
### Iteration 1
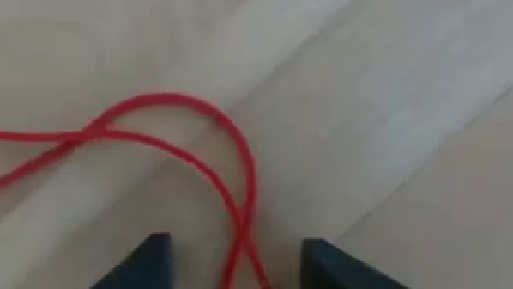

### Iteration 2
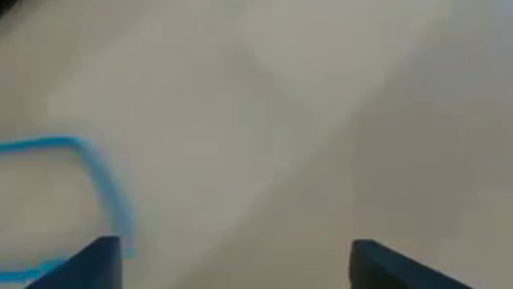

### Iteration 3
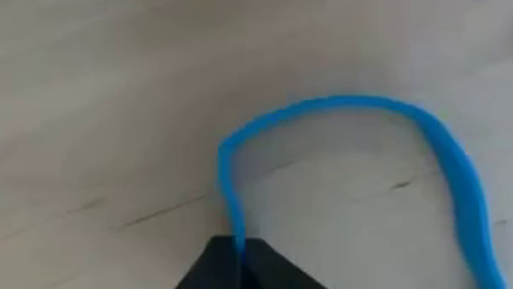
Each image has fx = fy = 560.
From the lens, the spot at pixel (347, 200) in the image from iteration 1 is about 97 millimetres away.
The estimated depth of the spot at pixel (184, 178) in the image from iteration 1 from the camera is 94 millimetres.
